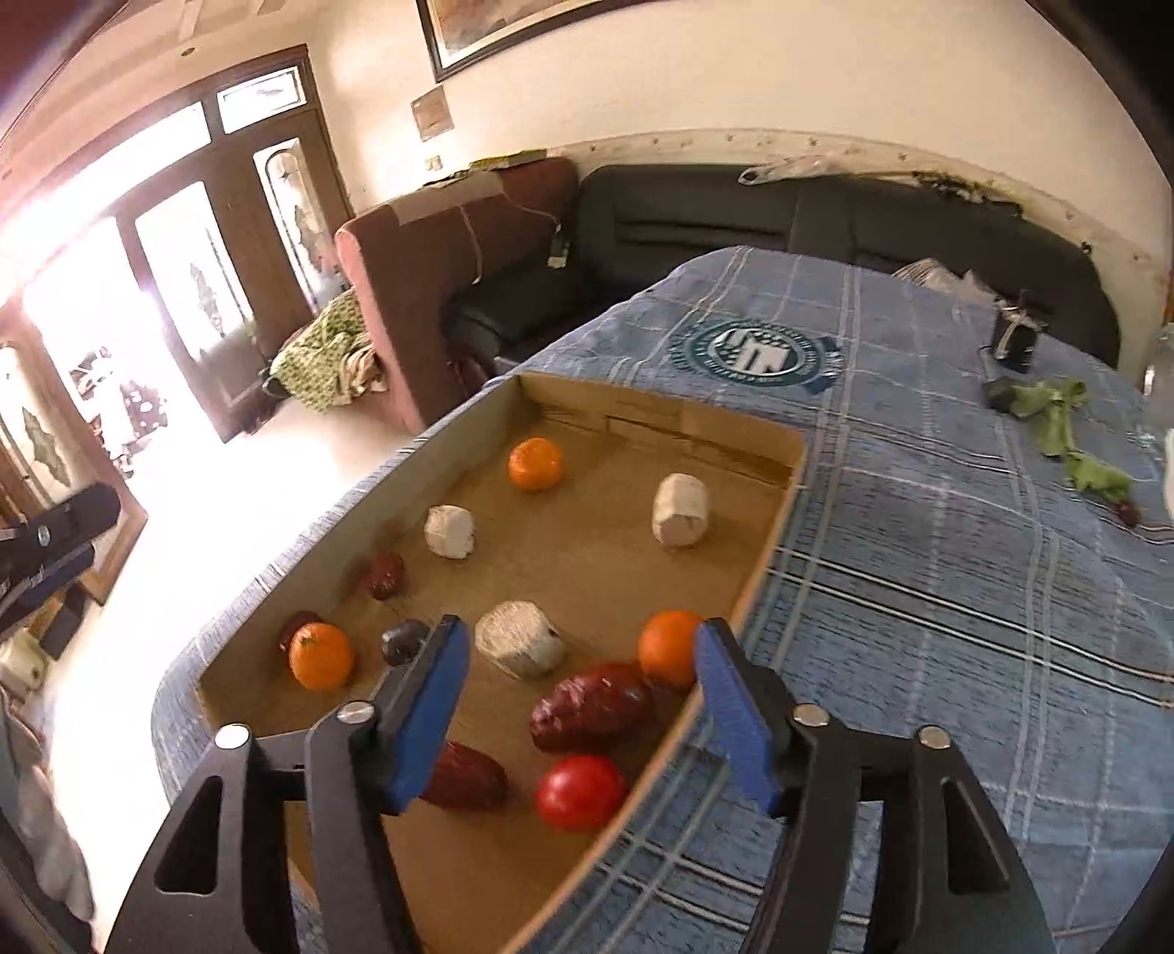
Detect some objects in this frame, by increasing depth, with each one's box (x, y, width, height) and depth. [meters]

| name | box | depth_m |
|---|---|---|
| red tomato | [536, 755, 91, 76] | 0.127 |
| dried red date | [421, 741, 87, 70] | 0.140 |
| dried red date | [531, 663, 123, 90] | 0.148 |
| small orange fruit | [638, 611, 66, 79] | 0.161 |
| white vegetable chunk | [474, 601, 92, 78] | 0.177 |
| small orange fruit | [289, 622, 66, 69] | 0.183 |
| dark purple fruit | [381, 619, 50, 48] | 0.187 |
| white vegetable chunk | [652, 473, 57, 74] | 0.210 |
| dried red date | [365, 551, 41, 49] | 0.226 |
| white vegetable chunk | [424, 505, 50, 54] | 0.226 |
| small orange fruit | [508, 437, 56, 55] | 0.256 |
| black leather sofa | [442, 165, 678, 209] | 1.310 |
| green patterned cloth | [271, 289, 100, 123] | 1.667 |

